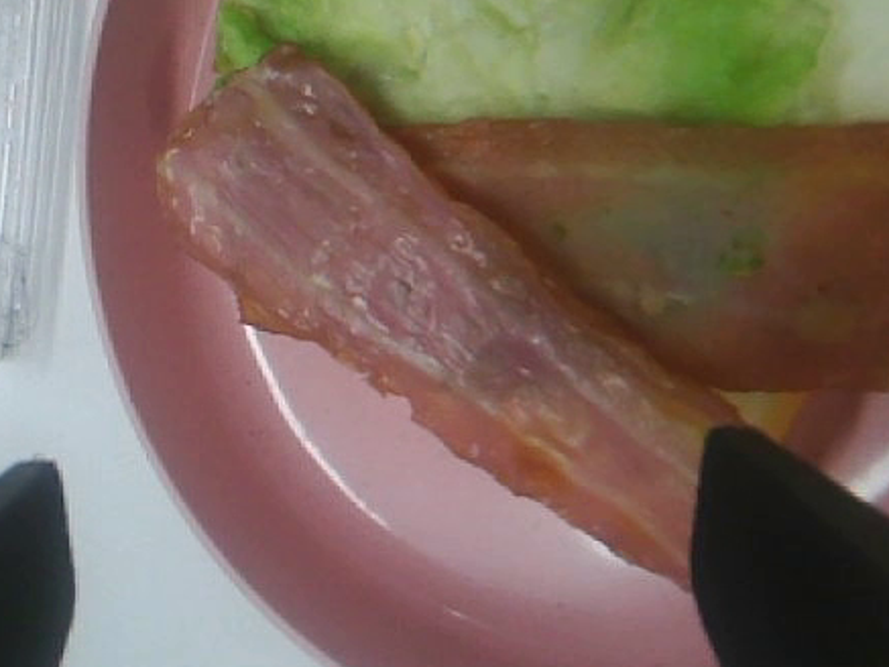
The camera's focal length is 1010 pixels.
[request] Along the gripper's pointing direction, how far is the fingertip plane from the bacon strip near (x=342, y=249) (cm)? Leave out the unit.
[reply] 8.0
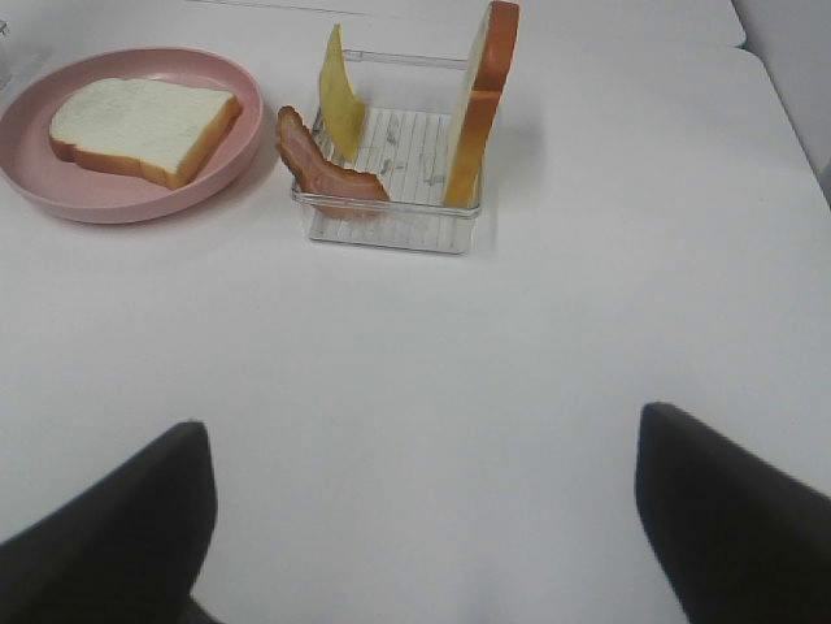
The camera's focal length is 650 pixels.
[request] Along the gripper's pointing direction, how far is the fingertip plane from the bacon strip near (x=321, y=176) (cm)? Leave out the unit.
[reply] 36.9
